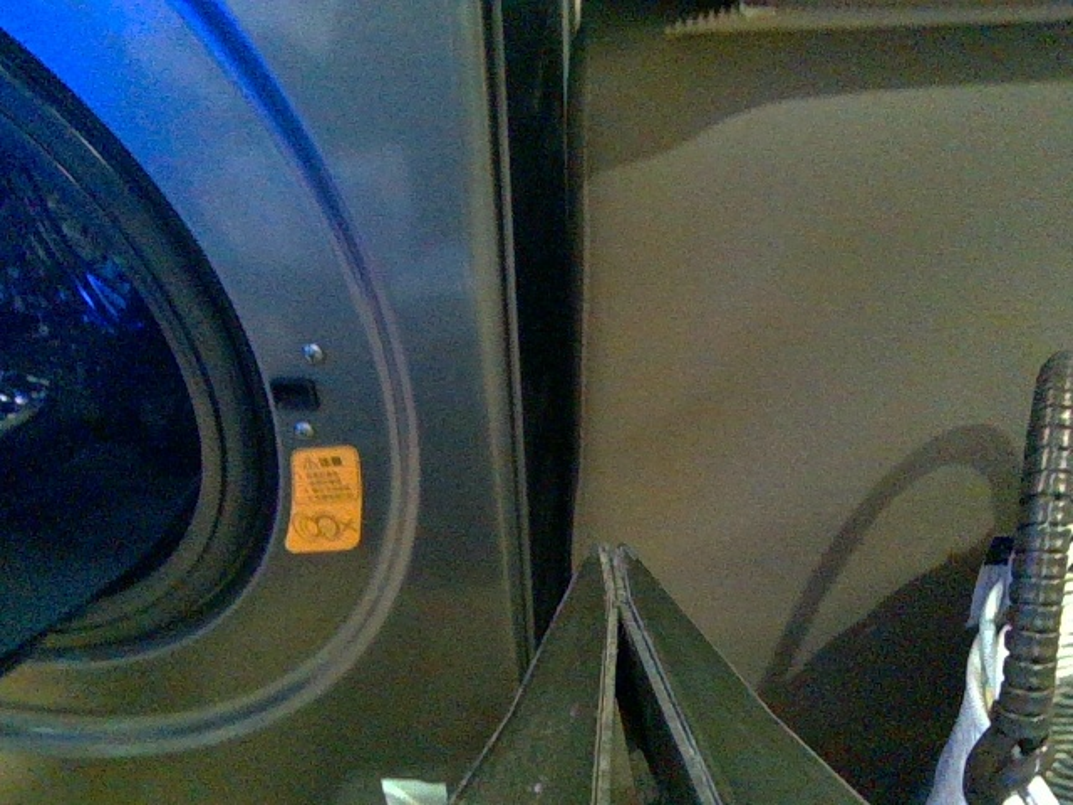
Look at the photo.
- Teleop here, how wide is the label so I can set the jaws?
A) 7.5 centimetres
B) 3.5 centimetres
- B
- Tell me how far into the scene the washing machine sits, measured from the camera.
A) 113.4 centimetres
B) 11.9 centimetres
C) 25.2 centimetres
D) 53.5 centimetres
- C
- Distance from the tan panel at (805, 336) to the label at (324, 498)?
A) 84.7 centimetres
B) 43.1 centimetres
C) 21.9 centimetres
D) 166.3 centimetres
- C
